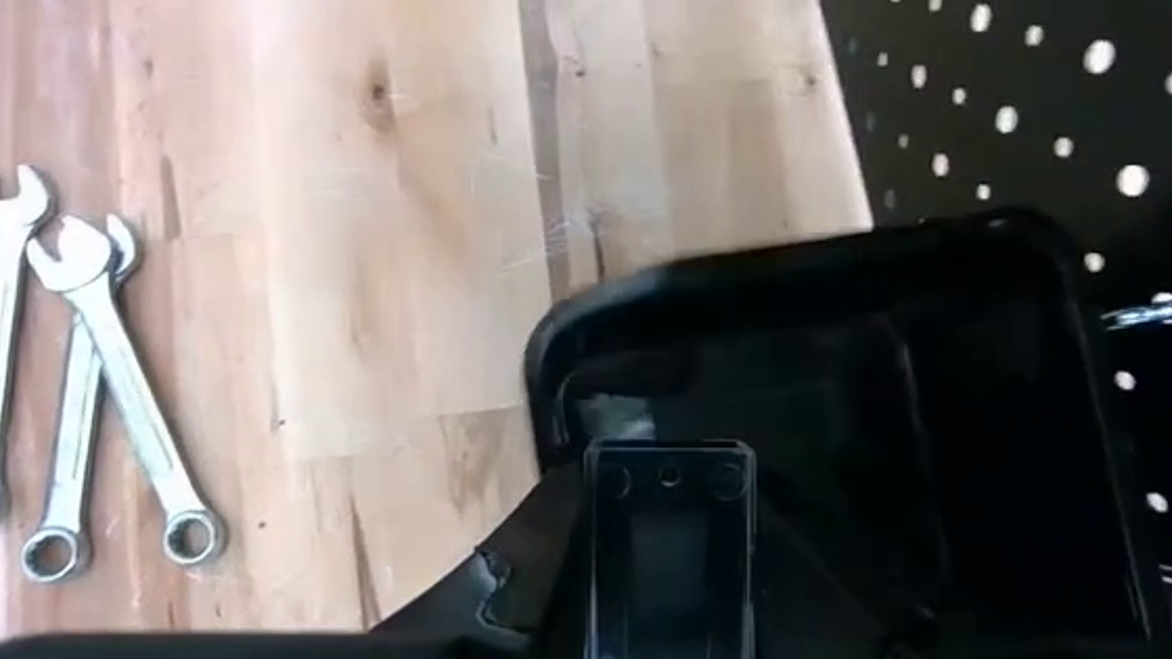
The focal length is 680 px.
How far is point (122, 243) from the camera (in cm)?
21.0
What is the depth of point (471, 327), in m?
0.22
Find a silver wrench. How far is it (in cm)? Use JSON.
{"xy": [74, 277], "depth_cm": 20.5}
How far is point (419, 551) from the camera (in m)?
0.21
